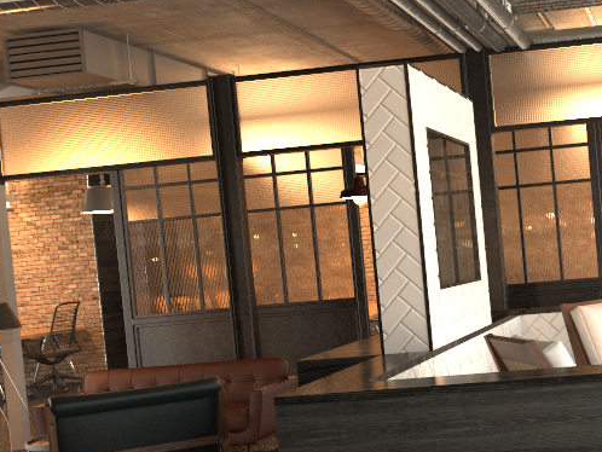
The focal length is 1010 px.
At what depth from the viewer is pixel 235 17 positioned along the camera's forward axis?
7859 mm

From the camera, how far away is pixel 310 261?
9080 mm

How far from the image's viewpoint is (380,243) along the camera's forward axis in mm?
4576

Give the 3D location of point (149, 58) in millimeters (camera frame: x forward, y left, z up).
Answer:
(8712, 1128, 1317)

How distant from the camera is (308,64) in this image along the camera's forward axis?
32.0 ft

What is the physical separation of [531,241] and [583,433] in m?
5.38

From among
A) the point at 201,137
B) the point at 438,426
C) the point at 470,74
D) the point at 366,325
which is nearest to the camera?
the point at 438,426

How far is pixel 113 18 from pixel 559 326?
3.84 meters

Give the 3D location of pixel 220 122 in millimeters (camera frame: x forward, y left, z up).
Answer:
(8216, 566, 784)

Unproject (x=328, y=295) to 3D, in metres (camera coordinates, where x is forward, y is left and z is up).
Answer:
(9.02, -0.25, -0.60)

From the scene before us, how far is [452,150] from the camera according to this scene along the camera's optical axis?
17.2ft

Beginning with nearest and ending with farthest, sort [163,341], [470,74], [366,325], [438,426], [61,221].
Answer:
[438,426]
[470,74]
[366,325]
[163,341]
[61,221]

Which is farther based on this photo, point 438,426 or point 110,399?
point 110,399

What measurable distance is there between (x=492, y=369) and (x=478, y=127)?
242 cm

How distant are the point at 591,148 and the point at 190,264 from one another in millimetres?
3688

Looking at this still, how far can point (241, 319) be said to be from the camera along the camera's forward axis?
815cm

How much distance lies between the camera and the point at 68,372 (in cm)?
1428

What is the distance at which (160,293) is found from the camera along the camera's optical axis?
9.60 meters

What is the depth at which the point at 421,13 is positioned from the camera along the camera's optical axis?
249 inches

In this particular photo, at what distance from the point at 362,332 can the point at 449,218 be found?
3.98 m

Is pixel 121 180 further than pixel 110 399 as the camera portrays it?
Yes

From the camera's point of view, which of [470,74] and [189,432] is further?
[470,74]

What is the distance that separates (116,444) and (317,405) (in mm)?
1599
